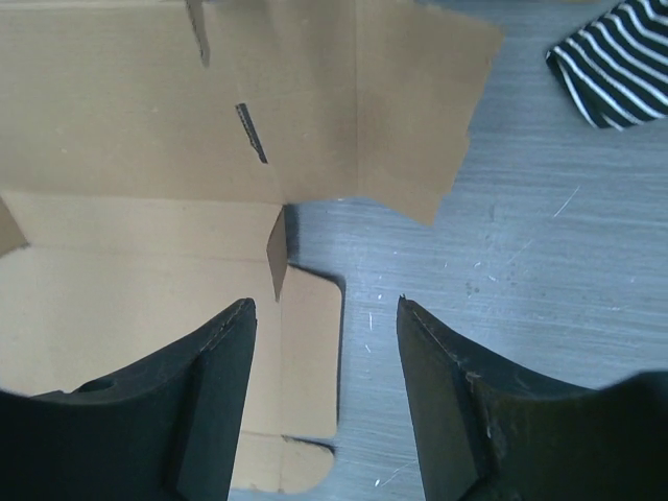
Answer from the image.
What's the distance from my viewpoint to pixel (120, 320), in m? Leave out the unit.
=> 0.411
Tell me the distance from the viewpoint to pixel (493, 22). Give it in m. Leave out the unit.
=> 0.300
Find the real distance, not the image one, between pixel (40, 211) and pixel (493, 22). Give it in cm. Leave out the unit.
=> 42.7
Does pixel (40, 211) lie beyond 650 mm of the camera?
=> Nope.
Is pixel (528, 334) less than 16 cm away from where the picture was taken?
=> Nope.
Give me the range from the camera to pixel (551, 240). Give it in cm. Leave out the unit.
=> 32.7
